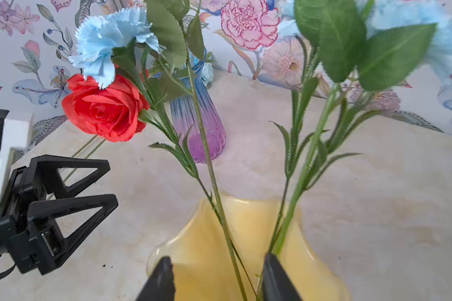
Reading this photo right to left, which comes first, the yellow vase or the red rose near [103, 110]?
The yellow vase
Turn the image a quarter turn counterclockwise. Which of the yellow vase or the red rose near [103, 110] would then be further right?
The yellow vase
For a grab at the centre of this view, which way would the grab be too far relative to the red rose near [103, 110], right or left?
Right
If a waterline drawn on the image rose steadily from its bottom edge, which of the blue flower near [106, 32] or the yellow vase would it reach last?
The blue flower
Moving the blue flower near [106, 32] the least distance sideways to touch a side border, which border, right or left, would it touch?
Left
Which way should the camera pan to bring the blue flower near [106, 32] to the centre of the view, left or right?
Left
